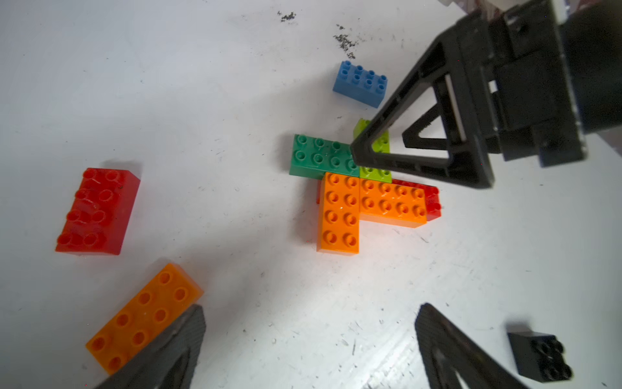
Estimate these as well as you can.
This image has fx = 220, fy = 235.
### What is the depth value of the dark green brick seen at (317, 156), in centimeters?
19.8 centimeters

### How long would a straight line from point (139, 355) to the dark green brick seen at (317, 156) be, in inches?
6.4 inches

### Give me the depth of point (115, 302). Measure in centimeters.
16.6 centimeters

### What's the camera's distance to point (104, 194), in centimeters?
17.3 centimeters

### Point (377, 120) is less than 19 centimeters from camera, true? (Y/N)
Y

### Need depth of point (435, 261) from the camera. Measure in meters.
0.223 meters

